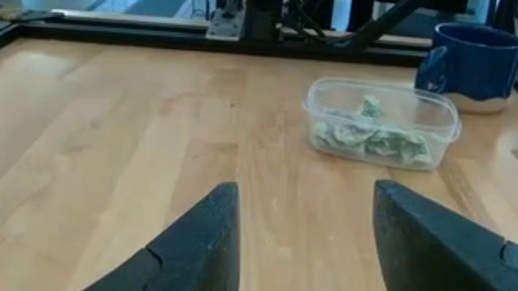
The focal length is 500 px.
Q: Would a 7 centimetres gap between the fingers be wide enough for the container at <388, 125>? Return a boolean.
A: false
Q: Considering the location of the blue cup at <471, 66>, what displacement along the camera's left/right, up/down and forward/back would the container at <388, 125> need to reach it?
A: right 11.7 centimetres; up 6.2 centimetres; forward 9.1 centimetres
